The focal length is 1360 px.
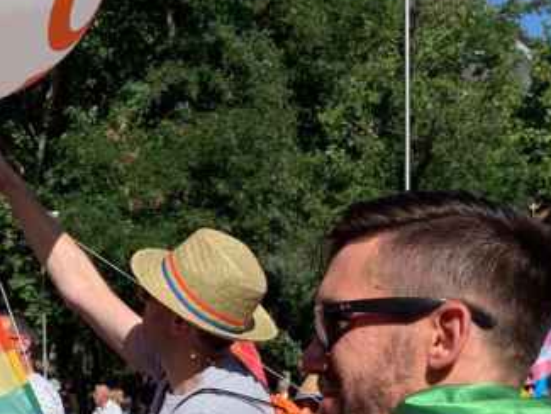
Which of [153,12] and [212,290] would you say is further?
[153,12]

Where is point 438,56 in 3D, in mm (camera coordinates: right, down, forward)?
(4007, -3710, 34517)

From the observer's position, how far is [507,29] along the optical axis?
3924cm

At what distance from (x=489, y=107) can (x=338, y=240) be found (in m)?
32.7

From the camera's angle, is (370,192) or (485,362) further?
(370,192)

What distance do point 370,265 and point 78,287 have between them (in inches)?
80.6

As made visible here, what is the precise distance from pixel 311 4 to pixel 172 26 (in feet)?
9.96

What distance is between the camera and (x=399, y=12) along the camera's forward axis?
3388 centimetres

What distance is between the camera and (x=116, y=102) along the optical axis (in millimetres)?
26817

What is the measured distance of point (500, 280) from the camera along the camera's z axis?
206 centimetres

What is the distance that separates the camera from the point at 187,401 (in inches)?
129

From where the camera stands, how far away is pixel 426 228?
2.11 meters

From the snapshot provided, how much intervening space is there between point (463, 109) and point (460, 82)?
2397 millimetres

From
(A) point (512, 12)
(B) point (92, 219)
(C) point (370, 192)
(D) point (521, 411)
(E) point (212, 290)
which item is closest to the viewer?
(D) point (521, 411)

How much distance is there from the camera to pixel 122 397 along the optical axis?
27.1m

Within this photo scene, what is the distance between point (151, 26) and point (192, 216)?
462 centimetres

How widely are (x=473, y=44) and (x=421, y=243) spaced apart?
35.6 meters

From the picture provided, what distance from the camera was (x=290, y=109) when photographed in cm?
2734

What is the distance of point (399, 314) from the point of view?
2.04 metres

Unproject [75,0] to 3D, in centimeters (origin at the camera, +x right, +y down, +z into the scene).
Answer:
(-57, -58, 385)

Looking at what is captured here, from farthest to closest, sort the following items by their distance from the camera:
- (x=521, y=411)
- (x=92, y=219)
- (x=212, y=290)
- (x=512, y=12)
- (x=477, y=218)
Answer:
1. (x=512, y=12)
2. (x=92, y=219)
3. (x=212, y=290)
4. (x=477, y=218)
5. (x=521, y=411)

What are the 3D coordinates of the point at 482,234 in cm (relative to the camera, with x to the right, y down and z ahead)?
(31, 4, 209)

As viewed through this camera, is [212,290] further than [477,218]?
Yes
